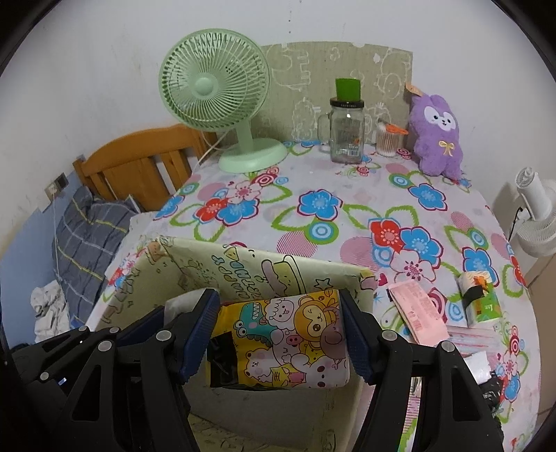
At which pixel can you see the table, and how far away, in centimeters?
[348,188], 36.4 centimeters

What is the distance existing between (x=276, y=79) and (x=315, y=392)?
610 mm

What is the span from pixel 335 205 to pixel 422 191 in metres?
0.190

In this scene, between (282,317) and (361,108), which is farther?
(361,108)

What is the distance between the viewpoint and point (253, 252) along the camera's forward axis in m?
0.157

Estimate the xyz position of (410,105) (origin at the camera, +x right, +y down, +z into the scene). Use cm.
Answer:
(34.3, -33.9, 38.6)

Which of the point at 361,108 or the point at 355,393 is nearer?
the point at 355,393

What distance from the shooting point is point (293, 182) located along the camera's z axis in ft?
1.300

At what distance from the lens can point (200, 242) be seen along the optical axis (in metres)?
0.172

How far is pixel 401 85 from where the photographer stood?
1.176 feet

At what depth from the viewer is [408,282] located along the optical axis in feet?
0.712

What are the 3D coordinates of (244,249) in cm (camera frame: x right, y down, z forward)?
(-2.4, 0.9, 15.9)

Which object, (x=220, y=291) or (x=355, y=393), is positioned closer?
(x=355, y=393)

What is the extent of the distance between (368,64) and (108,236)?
1016 mm

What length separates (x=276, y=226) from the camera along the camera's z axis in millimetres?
317

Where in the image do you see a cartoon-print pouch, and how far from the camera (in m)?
(288, 341), 0.093 m

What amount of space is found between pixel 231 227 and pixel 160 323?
0.218m

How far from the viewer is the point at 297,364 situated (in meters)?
0.087

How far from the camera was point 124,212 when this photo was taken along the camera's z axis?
736 mm
